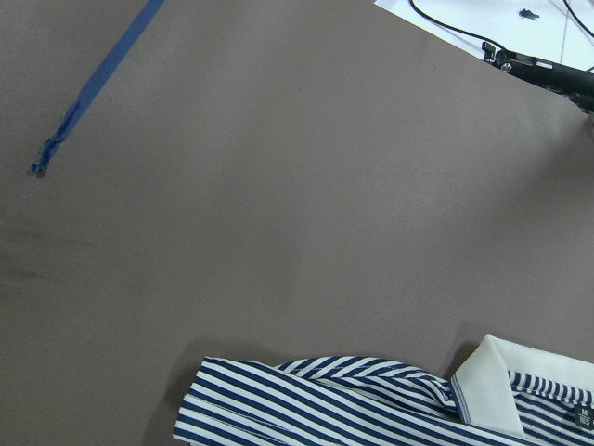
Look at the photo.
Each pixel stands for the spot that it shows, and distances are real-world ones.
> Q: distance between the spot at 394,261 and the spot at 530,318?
0.109 m
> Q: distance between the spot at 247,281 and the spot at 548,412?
0.216 m
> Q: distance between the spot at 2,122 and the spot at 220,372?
0.197 m
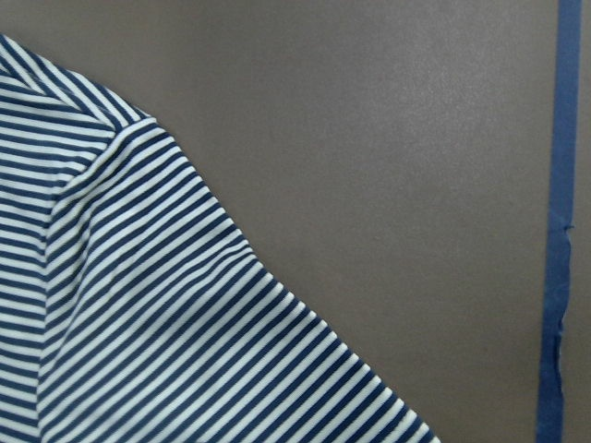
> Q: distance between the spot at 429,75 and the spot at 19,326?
0.219 m
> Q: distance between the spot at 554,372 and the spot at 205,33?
0.220 m
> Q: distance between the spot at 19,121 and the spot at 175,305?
0.121 m
